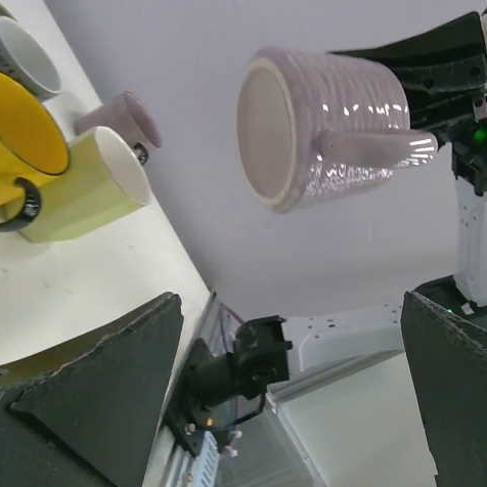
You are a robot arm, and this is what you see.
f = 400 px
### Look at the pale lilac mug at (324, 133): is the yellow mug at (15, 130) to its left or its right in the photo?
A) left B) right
A

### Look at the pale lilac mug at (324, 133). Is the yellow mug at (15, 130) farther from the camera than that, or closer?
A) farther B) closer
A

